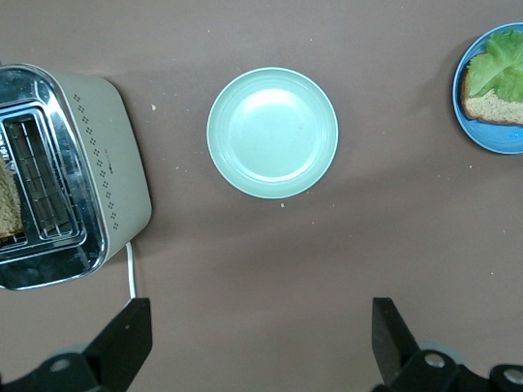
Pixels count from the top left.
If I want the jaws centered on the toaster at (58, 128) vertically in the wrist view, how far up or down do I go? I need it in cm. Just the number. Use signs: + is up. -> +7.9
If I want the jaws centered on the mint green plate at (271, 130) vertically in the wrist view, how far up or down do I go? I need it in cm. Just the number. Count up as positive. -> +7.7
Compute the distance along the gripper's forward axis from the finger tips to the toaster. I need it in cm. Just the number. -> 24.8
How far does the toaster sit to either side of the jaws? I need it in cm. Just the number. Use signs: + is right. -> -23.8
